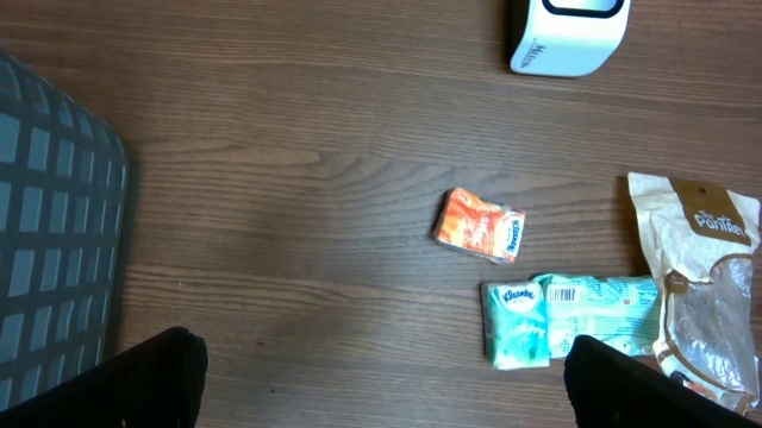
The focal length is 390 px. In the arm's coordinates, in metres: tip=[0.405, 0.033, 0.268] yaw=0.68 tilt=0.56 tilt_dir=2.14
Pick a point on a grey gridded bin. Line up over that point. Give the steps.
Grey gridded bin: pixel (62, 150)
Spot straight below the gripper: (361, 279)
Offset right in the image ≈ -0.191 m
Offset up in the image ≈ 0.086 m
Image right, in the arm's axes = (cos(yaw), sin(yaw)) = (cos(0.68), sin(0.68)) = (0.778, 0.629)
Image up, in the arm's axes = (-sin(yaw), cos(yaw)) = (-0.629, 0.778)
Move = offset right * image right + offset up * image up = -0.191 * (0.778, 0.629) + 0.086 * (-0.629, 0.778) = (-0.203, -0.053) m
New position = tip + move = (0.405, 0.033) + (-0.203, -0.053) = (0.202, -0.020) m
Length of the move = sqrt((-0.203)^2 + (-0.053)^2) = 0.210 m
Lined up to begin with (within 0.02 m)? 0.210 >= 0.02, so no
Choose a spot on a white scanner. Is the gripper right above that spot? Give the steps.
White scanner: pixel (569, 37)
Spot straight below the gripper: (361, 279)
Offset right in the image ≈ 0.178 m
Offset up in the image ≈ 0.216 m
Image right, in the arm's axes = (cos(yaw), sin(yaw)) = (cos(0.68), sin(0.68)) = (0.778, 0.629)
Image up, in the arm's axes = (-sin(yaw), cos(yaw)) = (-0.629, 0.778)
Move = offset right * image right + offset up * image up = 0.178 * (0.778, 0.629) + 0.216 * (-0.629, 0.778) = (0.003, 0.280) m
New position = tip + move = (0.405, 0.033) + (0.003, 0.280) = (0.408, 0.313) m
Length of the move = sqrt(0.003^2 + 0.280^2) = 0.280 m
Lined up (within 0.02 m)? 0.280 >= 0.02, so no
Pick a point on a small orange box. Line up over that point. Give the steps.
Small orange box: pixel (480, 226)
Spot straight below the gripper: (361, 279)
Offset right in the image ≈ 0.106 m
Offset up in the image ≈ 0.051 m
Image right, in the arm's axes = (cos(yaw), sin(yaw)) = (cos(0.68), sin(0.68)) = (0.778, 0.629)
Image up, in the arm's axes = (-sin(yaw), cos(yaw)) = (-0.629, 0.778)
Move = offset right * image right + offset up * image up = 0.106 * (0.778, 0.629) + 0.051 * (-0.629, 0.778) = (0.050, 0.106) m
New position = tip + move = (0.405, 0.033) + (0.050, 0.106) = (0.455, 0.139) m
Length of the move = sqrt(0.050^2 + 0.106^2) = 0.117 m
Lined up to begin with (within 0.02 m)? 0.117 >= 0.02, so no
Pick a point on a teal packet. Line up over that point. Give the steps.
Teal packet: pixel (512, 301)
Spot straight below the gripper: (361, 279)
Offset right in the image ≈ 0.135 m
Offset up in the image ≈ -0.016 m
Image right, in the arm's axes = (cos(yaw), sin(yaw)) = (cos(0.68), sin(0.68)) = (0.778, 0.629)
Image up, in the arm's axes = (-sin(yaw), cos(yaw)) = (-0.629, 0.778)
Move = offset right * image right + offset up * image up = 0.135 * (0.778, 0.629) + (-0.016) * (-0.629, 0.778) = (0.115, 0.072) m
New position = tip + move = (0.405, 0.033) + (0.115, 0.072) = (0.520, 0.105) m
Length of the move = sqrt(0.115^2 + 0.072^2) = 0.136 m
Lined up to begin with (within 0.02 m)? 0.136 >= 0.02, so no
